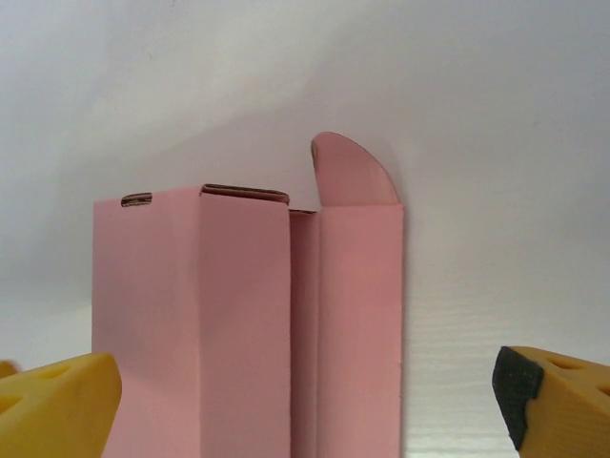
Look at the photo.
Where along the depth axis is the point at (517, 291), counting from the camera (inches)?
5.3 inches.
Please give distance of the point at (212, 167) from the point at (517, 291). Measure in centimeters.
15.4 centimeters.
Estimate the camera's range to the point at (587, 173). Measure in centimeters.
12.6 centimeters.
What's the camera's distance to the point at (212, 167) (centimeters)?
20.1 centimeters.
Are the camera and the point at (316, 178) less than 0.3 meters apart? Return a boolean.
True
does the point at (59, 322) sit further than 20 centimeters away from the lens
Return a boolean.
True
